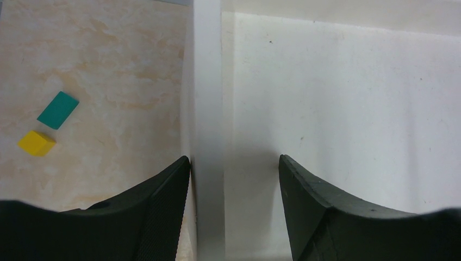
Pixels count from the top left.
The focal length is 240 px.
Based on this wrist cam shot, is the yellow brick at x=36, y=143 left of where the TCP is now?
yes
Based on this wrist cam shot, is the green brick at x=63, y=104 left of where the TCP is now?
yes
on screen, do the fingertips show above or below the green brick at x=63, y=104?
below
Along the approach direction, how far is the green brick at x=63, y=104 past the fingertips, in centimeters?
16
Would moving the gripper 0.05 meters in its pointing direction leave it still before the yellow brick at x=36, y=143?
yes
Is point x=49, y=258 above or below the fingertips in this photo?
below
